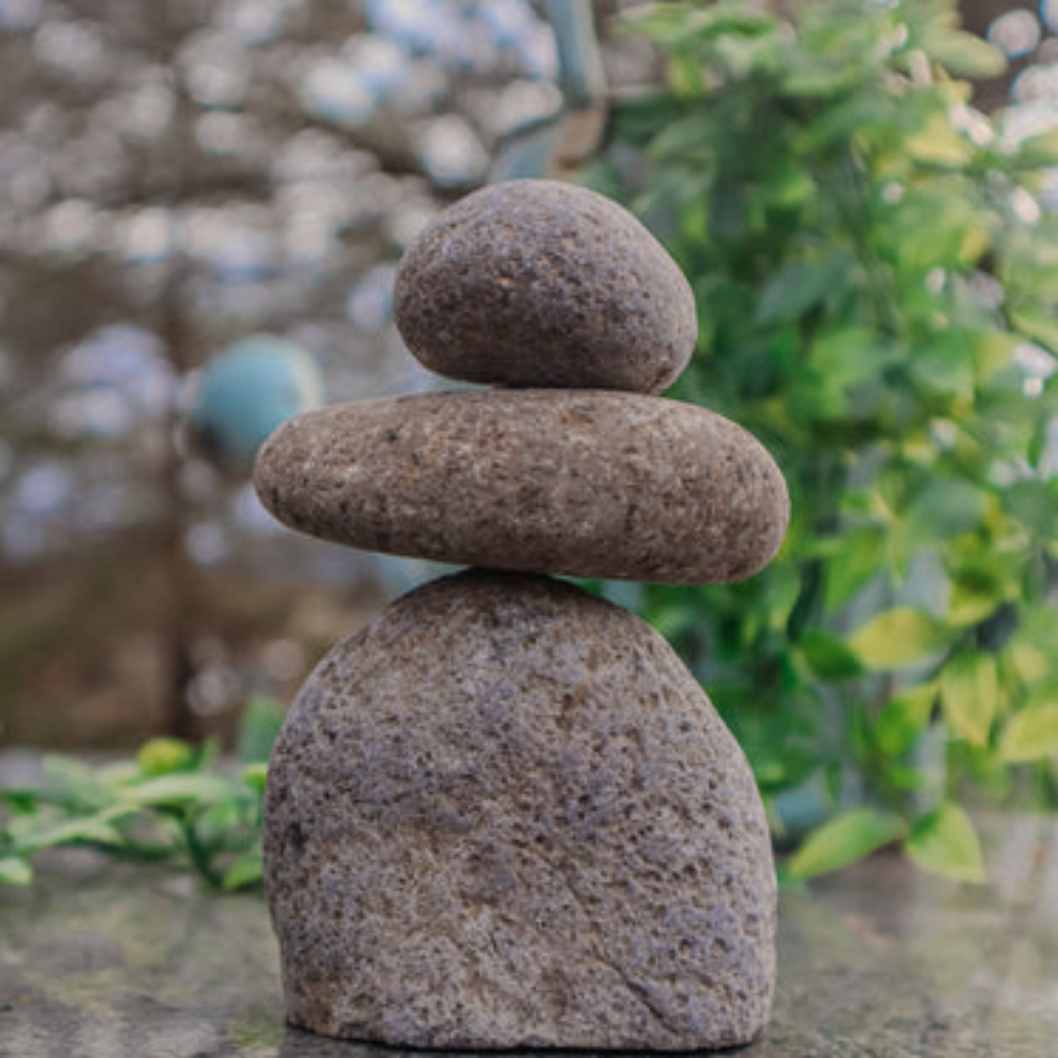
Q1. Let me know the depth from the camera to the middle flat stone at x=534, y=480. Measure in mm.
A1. 659

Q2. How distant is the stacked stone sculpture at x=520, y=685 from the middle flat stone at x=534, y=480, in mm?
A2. 62

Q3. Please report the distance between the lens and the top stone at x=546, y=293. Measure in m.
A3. 0.675

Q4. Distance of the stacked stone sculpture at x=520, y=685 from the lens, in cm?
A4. 67.8

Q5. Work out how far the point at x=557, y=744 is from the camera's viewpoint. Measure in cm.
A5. 67.2

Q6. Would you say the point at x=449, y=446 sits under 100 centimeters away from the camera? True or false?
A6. True

